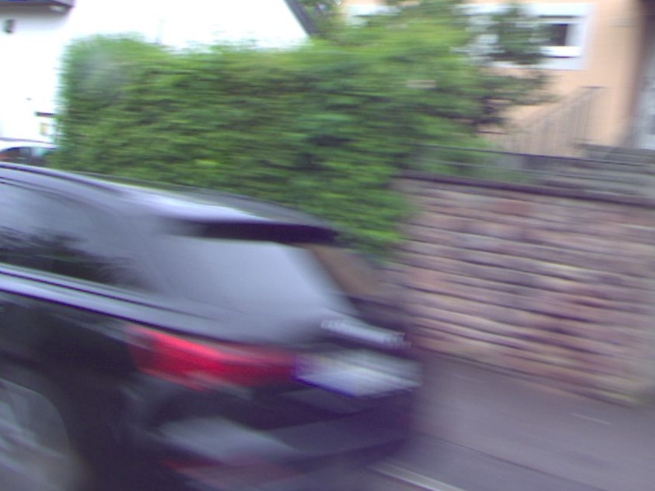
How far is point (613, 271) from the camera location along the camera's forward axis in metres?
6.82

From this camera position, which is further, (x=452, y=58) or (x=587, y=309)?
(x=452, y=58)

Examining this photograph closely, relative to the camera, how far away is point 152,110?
434 inches

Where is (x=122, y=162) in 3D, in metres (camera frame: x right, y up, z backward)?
(-2.57, 1.04, -11.31)

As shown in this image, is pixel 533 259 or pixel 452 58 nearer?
pixel 533 259

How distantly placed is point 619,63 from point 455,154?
4.97 metres

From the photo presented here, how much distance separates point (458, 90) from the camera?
8.66 metres

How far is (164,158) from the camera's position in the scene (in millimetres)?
10724

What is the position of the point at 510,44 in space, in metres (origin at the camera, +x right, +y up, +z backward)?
(2.36, 2.51, -10.24)

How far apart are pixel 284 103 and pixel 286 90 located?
0.22m

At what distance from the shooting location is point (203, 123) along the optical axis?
1039cm

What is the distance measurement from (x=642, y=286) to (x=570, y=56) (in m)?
6.93

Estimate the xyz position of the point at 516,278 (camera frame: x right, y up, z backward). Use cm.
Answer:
(178, -31, -754)

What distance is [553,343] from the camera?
23.7 feet

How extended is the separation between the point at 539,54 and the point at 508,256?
4284mm

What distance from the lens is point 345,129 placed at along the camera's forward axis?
8725mm

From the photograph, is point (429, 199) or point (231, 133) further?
point (231, 133)

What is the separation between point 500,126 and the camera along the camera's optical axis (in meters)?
11.1

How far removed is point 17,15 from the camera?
24.9 meters

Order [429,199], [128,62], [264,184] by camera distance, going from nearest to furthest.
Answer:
[429,199] → [264,184] → [128,62]

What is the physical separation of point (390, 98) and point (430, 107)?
1.46 ft

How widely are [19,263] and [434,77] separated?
17.6ft

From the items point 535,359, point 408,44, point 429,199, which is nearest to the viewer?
point 535,359
